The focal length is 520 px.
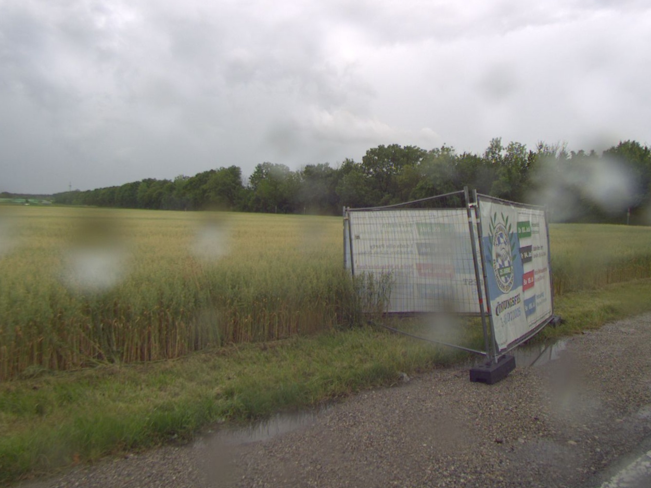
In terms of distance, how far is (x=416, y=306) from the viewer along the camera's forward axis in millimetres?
8958

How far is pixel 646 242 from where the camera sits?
58.6 ft

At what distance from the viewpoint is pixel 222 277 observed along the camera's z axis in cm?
745

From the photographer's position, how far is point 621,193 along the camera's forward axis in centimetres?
6768

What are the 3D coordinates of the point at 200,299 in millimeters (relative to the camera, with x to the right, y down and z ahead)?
(-1682, 720, 7002)

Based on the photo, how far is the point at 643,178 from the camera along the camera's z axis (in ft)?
219

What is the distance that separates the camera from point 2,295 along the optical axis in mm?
5539

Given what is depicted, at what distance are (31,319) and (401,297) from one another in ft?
18.3

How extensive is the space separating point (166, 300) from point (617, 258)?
13801 mm

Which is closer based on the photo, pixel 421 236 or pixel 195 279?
pixel 195 279

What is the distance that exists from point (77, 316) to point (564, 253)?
1162 cm

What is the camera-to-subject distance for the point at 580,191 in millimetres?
76327

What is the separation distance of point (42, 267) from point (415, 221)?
18.7 feet

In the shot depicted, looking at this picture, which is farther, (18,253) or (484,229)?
(18,253)

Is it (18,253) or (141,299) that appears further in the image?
(18,253)

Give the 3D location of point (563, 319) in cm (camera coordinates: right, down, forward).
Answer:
(401, 122, 864)

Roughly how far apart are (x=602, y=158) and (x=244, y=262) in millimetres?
79590

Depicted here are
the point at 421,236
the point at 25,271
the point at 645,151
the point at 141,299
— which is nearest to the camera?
the point at 141,299

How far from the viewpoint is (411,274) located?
8.96 meters

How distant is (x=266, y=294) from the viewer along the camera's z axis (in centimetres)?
757

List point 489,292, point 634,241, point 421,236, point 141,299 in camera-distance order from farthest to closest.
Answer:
1. point 634,241
2. point 421,236
3. point 141,299
4. point 489,292

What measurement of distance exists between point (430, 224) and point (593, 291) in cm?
636

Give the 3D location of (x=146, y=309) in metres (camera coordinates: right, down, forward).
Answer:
(-2.20, 0.78, 6.44)
